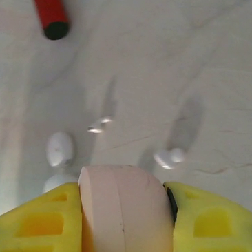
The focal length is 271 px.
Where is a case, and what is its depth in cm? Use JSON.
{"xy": [123, 210], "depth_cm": 6.9}
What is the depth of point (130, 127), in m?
0.291
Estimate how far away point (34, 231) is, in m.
0.064
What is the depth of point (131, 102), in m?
0.293
